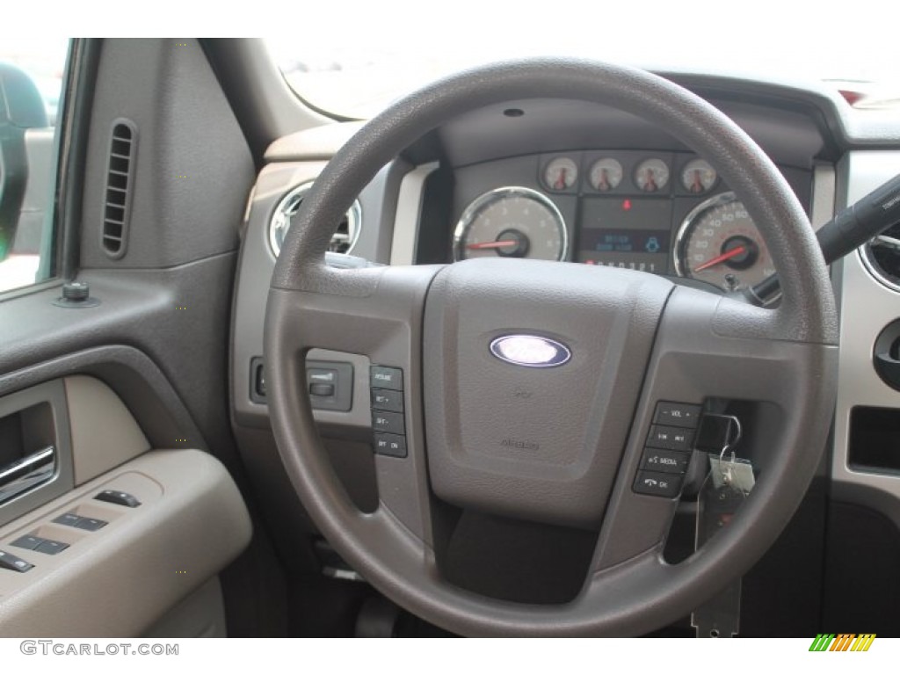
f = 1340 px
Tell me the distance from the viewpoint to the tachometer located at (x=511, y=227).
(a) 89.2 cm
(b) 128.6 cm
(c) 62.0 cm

(b) 128.6 cm

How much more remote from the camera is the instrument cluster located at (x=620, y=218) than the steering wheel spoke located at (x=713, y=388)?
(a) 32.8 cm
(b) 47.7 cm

(a) 32.8 cm

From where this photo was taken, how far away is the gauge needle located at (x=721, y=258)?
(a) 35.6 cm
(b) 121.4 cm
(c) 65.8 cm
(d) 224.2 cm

(b) 121.4 cm

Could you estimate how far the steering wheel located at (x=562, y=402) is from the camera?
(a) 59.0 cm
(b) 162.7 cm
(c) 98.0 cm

(c) 98.0 cm

